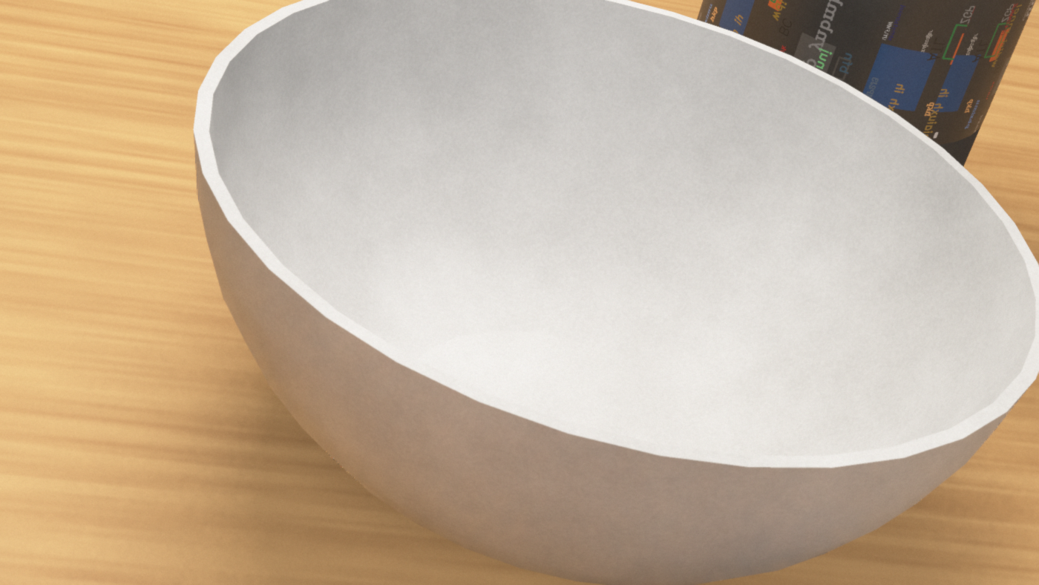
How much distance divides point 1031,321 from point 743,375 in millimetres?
85

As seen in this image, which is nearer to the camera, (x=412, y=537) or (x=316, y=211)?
(x=412, y=537)

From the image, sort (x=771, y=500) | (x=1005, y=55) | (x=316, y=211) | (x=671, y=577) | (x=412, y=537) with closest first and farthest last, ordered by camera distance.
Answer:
1. (x=771, y=500)
2. (x=671, y=577)
3. (x=412, y=537)
4. (x=316, y=211)
5. (x=1005, y=55)

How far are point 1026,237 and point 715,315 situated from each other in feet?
0.50

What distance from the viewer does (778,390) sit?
42.5 centimetres

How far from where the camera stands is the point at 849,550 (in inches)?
15.85

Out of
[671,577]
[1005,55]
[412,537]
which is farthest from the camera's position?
[1005,55]

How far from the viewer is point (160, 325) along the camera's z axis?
411 millimetres

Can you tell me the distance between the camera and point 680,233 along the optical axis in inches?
17.75

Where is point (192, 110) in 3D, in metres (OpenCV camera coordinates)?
(-0.090, -0.050, 0.494)

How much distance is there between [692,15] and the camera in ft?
2.06

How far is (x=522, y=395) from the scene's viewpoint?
415 millimetres

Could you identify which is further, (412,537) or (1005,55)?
(1005,55)

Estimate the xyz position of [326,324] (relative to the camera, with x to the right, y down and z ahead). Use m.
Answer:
(-0.033, 0.006, 0.307)

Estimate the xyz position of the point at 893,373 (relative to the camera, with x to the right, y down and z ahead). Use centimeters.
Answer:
(8.5, 1.8, 40.7)

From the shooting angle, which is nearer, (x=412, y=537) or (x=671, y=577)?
(x=671, y=577)

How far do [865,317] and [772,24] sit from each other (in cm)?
9.8

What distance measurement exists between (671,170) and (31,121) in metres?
0.17

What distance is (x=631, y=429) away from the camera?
1.358 ft

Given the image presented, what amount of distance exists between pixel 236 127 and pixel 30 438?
0.257 feet

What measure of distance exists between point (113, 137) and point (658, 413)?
165 millimetres

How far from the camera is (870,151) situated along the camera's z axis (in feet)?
1.41

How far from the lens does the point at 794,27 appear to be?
476 mm
